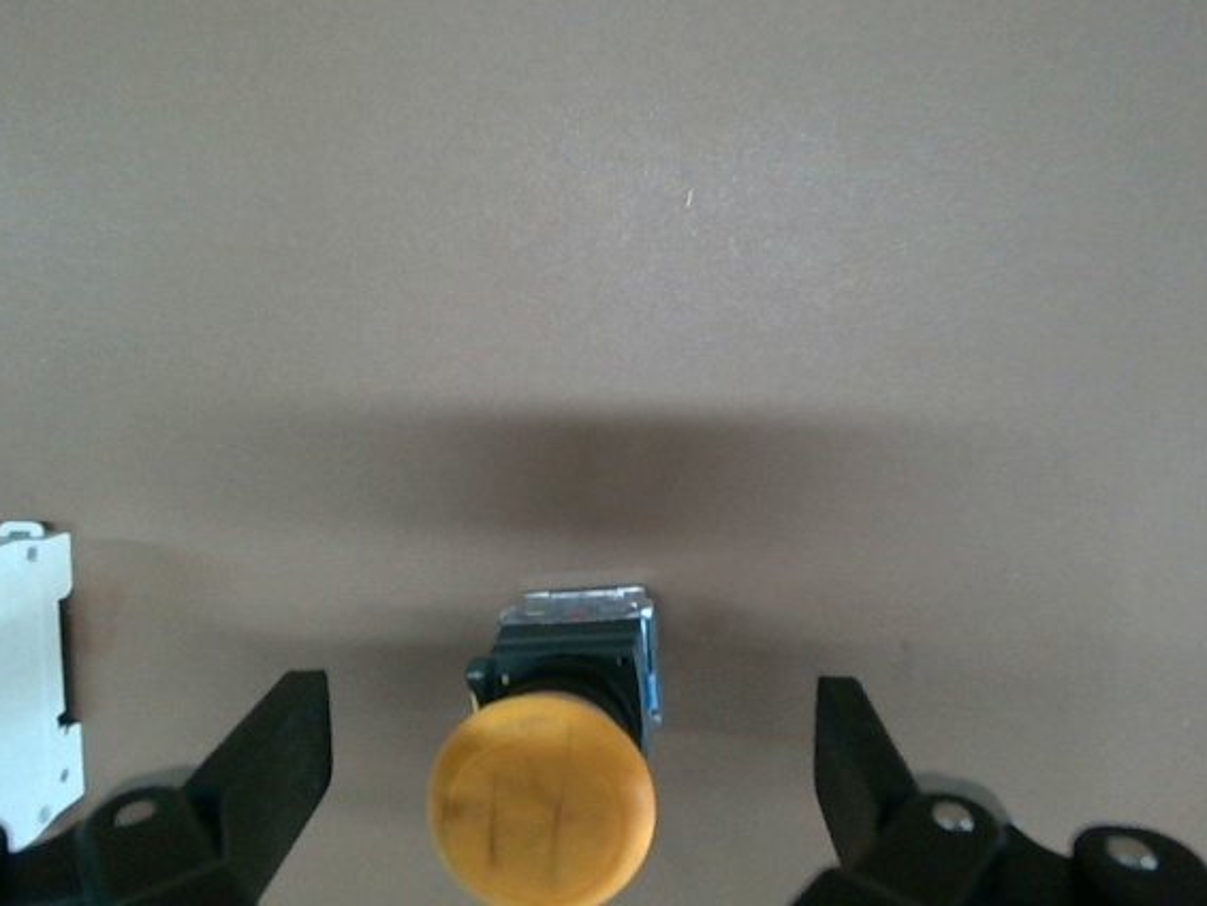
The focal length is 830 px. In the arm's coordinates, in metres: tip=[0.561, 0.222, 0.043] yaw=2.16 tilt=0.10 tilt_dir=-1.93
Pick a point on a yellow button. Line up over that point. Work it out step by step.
Yellow button: pixel (543, 804)
Spot straight below the gripper: (581, 697)
Offset right in the picture: about -0.004 m
Offset up in the picture: about -0.007 m
Picture right, in the arm's axes = (cos(yaw), sin(yaw)) = (cos(2.16), sin(2.16)) = (-0.556, 0.831)
Picture up, in the arm's axes = (-sin(yaw), cos(yaw)) = (-0.831, -0.556)
Move = offset right * picture right + offset up * picture up = -0.004 * (-0.556, 0.831) + (-0.007) * (-0.831, -0.556) = (0.008, 0.001) m
Target = tip + move = (0.561, 0.222) + (0.008, 0.001) = (0.569, 0.223) m
Length of the move = sqrt(0.008^2 + 0.001^2) = 0.008 m
Lined up to begin with (within 0.02 m)? 0.008 < 0.02, so yes
